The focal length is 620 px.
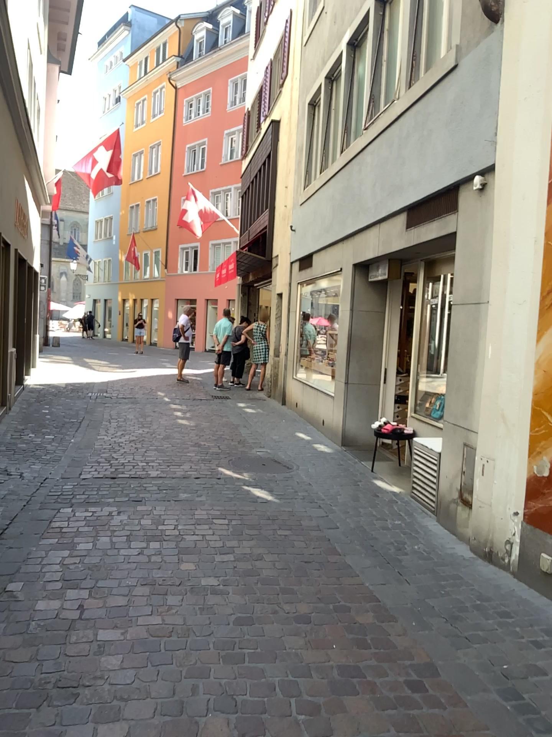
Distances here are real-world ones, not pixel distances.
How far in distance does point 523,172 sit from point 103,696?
348 cm

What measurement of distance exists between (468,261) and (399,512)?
2011mm

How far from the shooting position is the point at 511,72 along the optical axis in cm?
375

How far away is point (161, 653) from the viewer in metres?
2.58

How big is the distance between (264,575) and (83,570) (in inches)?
39.6

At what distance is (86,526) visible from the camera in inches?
161

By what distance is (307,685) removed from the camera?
2426 mm

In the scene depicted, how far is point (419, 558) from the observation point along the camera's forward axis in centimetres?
393

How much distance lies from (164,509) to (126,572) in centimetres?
116

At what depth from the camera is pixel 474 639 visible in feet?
9.58

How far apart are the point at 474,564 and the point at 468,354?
144 centimetres

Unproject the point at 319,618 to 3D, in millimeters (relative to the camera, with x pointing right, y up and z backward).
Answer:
(204, -1230, -3002)

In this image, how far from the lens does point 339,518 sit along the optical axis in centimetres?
468

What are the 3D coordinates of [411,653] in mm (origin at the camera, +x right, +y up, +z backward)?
(596, -1276, -2740)

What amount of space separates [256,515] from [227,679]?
2174mm

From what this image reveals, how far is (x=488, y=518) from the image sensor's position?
12.9 ft

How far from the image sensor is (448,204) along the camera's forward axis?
16.1 feet

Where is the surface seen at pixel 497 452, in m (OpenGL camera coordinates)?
(1.38, -0.54, -3.86)
